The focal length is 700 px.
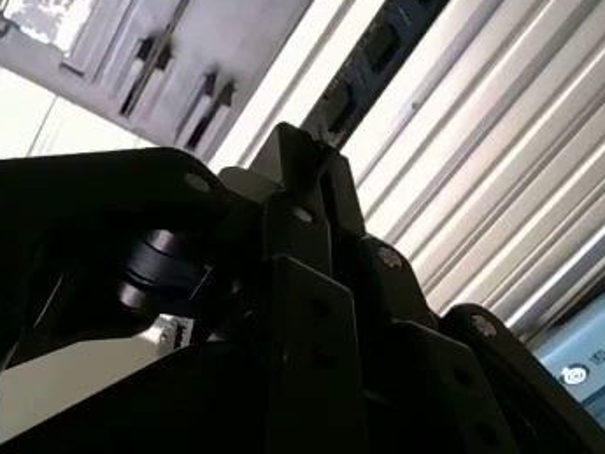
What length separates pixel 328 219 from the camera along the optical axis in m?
0.13

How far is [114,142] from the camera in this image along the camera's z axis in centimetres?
36.8

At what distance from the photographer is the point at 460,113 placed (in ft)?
1.20

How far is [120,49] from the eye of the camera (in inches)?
13.08

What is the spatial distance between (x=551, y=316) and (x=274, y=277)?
0.38 m

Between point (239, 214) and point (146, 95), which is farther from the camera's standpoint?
point (146, 95)

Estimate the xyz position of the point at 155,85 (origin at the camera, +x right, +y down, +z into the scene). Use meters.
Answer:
(-0.069, -0.067, 0.321)

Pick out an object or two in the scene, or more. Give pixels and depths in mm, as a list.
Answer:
- ram [398, 18]: 143 mm

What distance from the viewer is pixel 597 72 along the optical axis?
35.4cm

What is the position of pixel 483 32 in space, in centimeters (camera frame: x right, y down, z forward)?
(8.9, -9.6, 34.2)

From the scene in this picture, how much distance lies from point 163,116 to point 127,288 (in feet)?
0.86

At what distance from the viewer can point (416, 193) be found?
390mm

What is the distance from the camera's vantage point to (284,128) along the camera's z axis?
15.5cm

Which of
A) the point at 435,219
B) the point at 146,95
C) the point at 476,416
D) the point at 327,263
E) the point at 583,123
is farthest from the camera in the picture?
the point at 435,219

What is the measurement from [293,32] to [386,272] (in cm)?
24.2

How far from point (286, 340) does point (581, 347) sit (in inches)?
14.36

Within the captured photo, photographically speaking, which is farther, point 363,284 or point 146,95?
point 146,95

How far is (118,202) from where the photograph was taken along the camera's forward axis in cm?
9.5
